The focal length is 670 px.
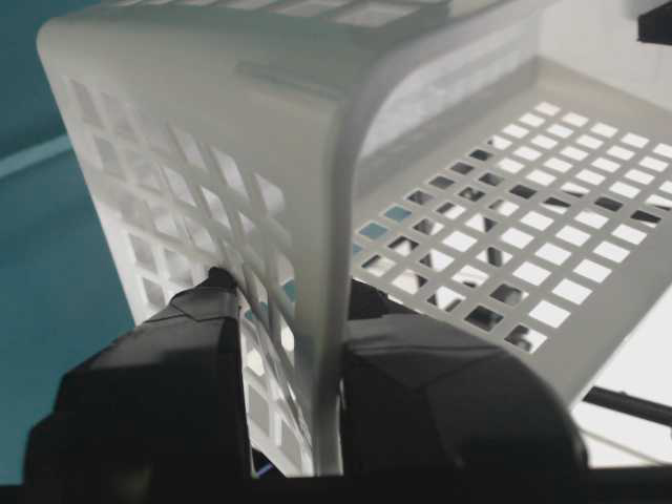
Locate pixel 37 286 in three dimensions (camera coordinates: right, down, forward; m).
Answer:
(-0.252, 0.034, 0.587)

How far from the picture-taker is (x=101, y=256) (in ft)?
2.07

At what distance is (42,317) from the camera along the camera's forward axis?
595 mm

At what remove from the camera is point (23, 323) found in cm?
58.0

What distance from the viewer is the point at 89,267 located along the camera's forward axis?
0.62 m

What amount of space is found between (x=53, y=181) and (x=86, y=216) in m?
0.05

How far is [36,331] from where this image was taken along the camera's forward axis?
59.0 centimetres

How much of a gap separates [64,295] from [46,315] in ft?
0.08

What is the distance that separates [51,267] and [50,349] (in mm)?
75

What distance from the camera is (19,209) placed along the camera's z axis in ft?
1.83

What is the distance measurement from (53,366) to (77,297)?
0.07 metres

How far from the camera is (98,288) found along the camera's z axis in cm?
63.3

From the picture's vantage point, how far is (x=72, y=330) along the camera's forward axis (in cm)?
62.0

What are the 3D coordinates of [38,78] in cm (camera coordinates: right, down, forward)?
(-23.7, -14.1, 55.3)

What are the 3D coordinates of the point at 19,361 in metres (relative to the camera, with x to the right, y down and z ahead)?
(-0.265, 0.099, 0.580)

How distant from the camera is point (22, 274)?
0.58 metres

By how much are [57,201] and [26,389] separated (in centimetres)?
16.8
